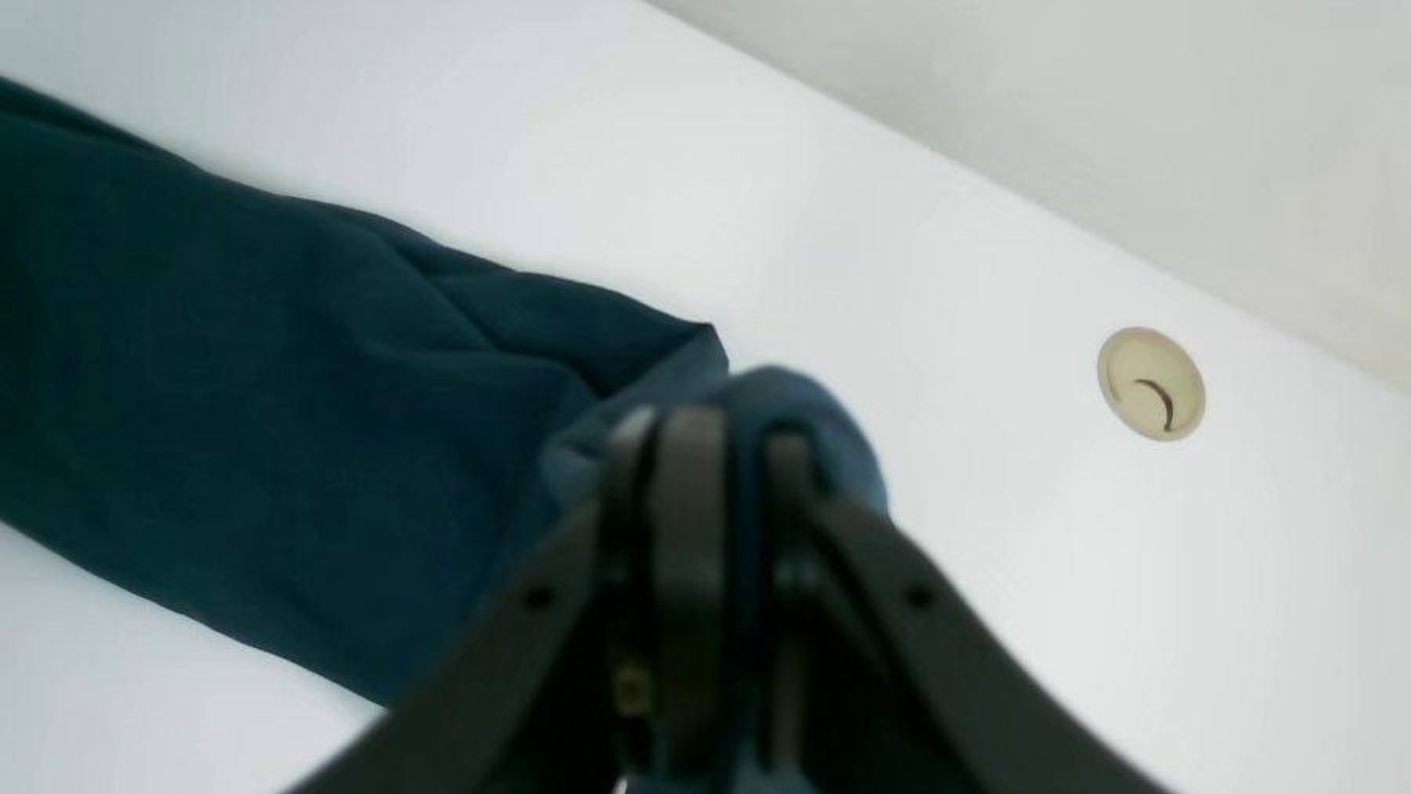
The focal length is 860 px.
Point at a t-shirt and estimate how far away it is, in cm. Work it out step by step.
Position in the image: (118, 389)
Opposite edges: (171, 607), (321, 204)
Span in pixels = √((321 - 171)² + (607 - 204)²) = 430 px
True span ≈ 17.7 cm
Depth = focal length × true span / span in pixels = 860 × 17.7 / 430 = 35.4 cm
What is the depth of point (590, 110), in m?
0.42
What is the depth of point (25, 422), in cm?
32.1
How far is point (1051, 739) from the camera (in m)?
0.07
